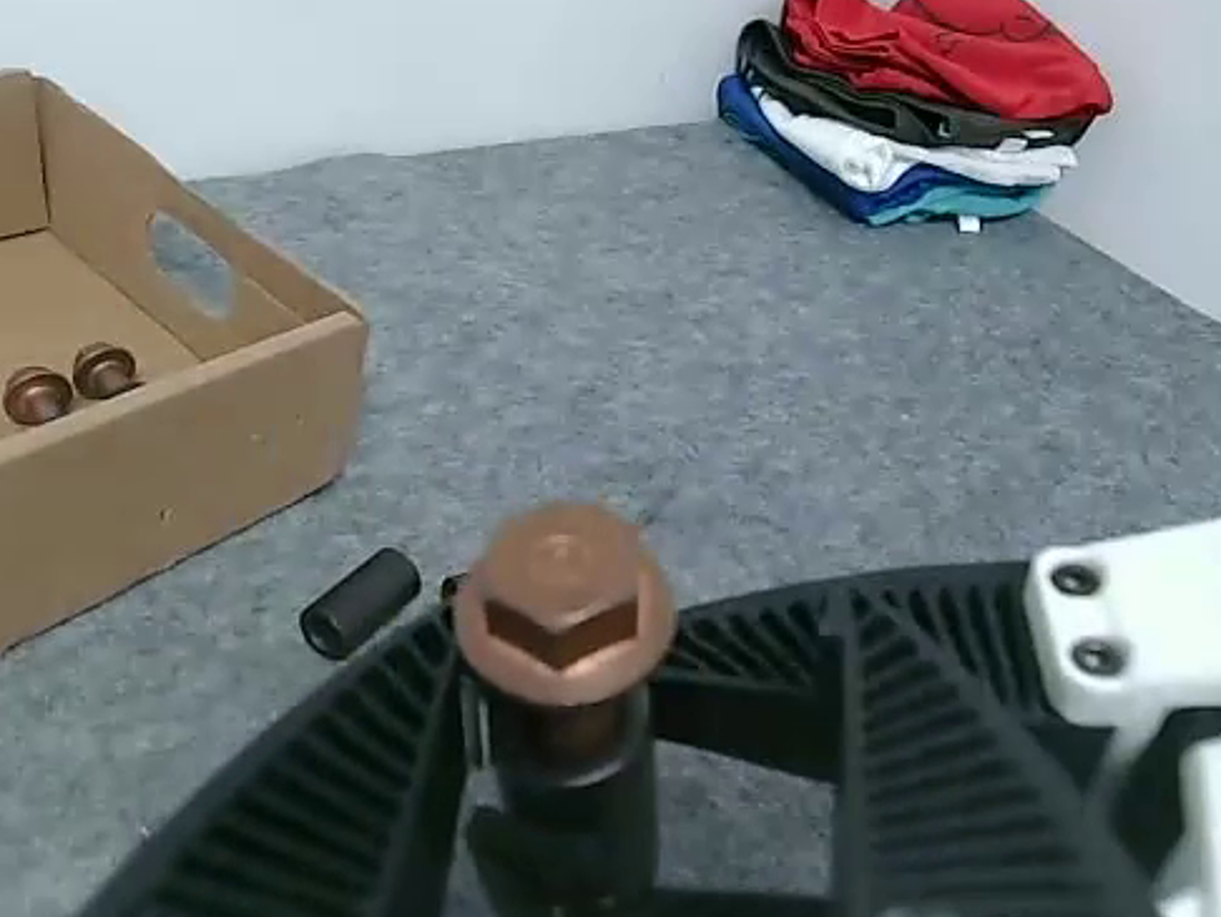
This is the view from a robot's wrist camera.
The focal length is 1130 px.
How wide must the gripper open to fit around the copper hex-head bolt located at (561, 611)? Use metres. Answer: Just about 0.020 metres.
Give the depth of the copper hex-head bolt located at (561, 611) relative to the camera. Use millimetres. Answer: 105 millimetres from the camera.
